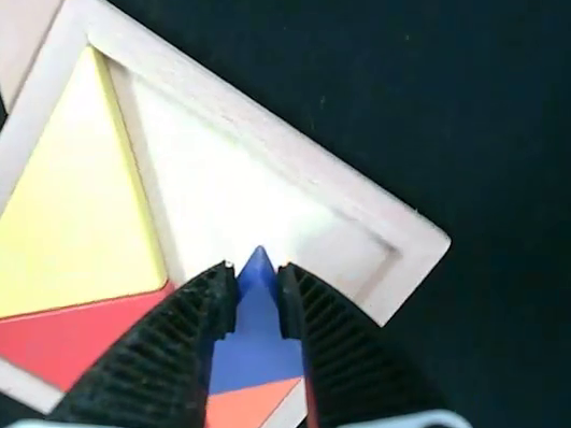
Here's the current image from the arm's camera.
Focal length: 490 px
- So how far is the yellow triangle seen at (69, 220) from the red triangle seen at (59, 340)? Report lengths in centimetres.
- roughly 4.1 cm
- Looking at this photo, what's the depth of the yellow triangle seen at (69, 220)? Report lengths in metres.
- Roughly 0.149 m from the viewpoint.
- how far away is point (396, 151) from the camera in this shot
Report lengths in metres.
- Maybe 0.150 m.
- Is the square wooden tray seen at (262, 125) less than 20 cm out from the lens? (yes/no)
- Yes
